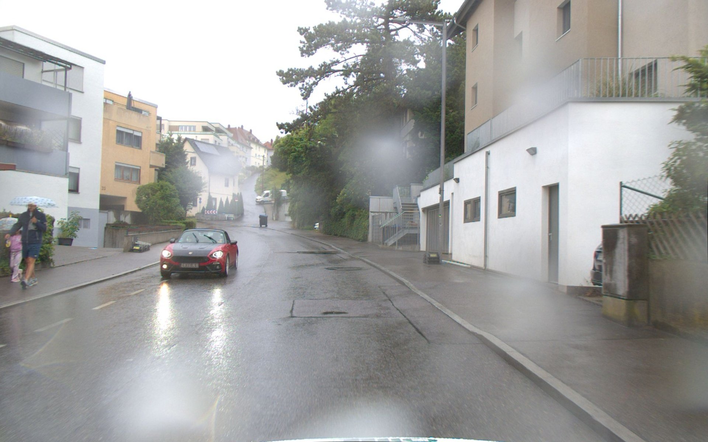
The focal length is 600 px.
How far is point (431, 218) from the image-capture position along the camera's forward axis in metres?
32.3

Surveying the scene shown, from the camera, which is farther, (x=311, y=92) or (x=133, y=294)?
(x=311, y=92)

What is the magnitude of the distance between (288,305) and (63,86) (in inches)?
1085

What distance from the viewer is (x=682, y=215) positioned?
25.2ft

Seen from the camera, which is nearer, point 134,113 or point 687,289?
point 687,289

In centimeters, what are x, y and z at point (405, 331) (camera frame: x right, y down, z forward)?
(66, 155, 851)

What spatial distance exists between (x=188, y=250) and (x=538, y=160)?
919cm

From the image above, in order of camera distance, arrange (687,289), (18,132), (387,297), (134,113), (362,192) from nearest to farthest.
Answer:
(687,289) → (387,297) → (18,132) → (362,192) → (134,113)

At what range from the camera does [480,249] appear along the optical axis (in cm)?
1840

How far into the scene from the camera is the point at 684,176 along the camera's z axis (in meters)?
7.85

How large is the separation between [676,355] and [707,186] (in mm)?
2448

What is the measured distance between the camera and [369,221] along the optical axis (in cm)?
3836

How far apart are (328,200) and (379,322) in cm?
4013

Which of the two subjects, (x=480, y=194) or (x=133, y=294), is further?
(x=480, y=194)

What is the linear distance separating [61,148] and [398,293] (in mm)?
21800

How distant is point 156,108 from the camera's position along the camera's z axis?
5648 centimetres

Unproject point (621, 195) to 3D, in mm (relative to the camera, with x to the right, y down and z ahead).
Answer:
(5011, -406, 11420)

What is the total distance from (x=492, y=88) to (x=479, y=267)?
36.9 ft

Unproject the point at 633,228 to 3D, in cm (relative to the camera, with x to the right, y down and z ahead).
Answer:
(370, 14, 804)

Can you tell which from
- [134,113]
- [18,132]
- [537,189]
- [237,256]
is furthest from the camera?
[134,113]

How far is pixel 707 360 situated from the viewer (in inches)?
240

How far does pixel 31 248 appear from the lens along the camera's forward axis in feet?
40.8

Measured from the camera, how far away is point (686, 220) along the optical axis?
7394 mm
